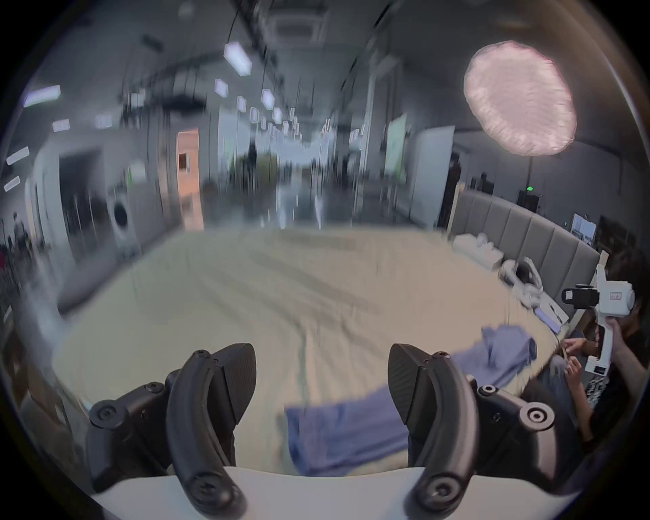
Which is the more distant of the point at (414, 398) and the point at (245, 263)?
point at (245, 263)
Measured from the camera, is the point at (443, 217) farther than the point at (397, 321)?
yes
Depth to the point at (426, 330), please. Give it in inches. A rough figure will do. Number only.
17
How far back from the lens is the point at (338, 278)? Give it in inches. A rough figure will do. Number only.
25
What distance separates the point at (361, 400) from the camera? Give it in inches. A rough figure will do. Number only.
11
